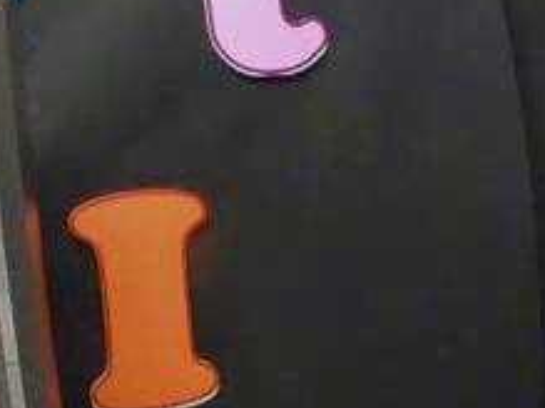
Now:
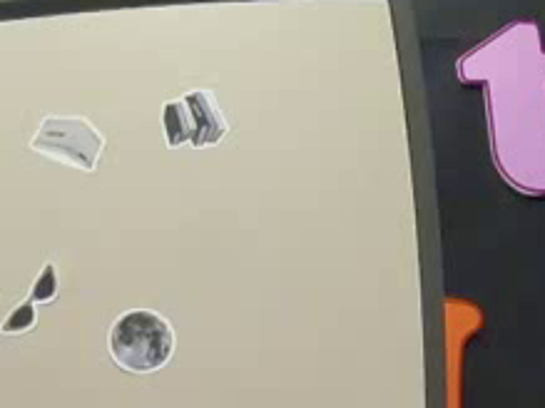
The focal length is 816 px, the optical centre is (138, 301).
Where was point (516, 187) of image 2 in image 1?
[238, 68]
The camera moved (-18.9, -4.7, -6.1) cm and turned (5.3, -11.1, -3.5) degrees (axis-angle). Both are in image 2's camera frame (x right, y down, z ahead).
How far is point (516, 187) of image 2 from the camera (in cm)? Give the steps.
Same point in image 1: (238, 68)
Lens distortion: too large to triangulate
Depth: about 104.0 cm
